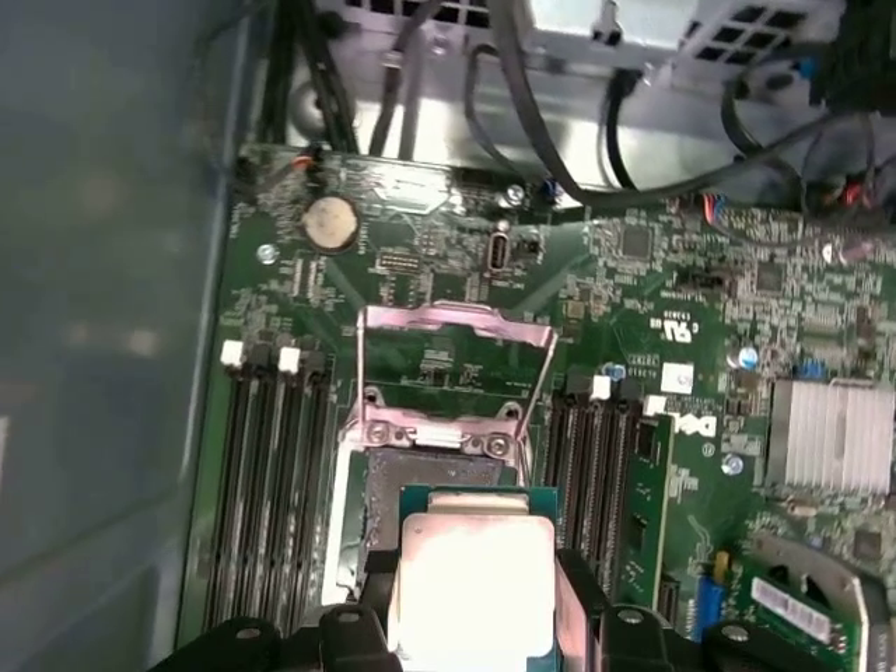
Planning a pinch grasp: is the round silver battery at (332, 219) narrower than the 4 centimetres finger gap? Yes.
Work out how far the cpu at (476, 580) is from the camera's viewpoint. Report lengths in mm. In camera coordinates, the cpu at (476, 580) has a depth of 147 millimetres.
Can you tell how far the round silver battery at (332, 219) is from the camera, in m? Looking through the camera, the round silver battery at (332, 219) is about 0.213 metres away.
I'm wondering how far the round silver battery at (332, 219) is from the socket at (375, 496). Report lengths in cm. The straight-line distance between the socket at (375, 496) and the round silver battery at (332, 219) is 10.8 centimetres.
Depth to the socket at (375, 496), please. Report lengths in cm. Relative to the camera, the socket at (375, 496) sits at a depth of 21.3 centimetres.
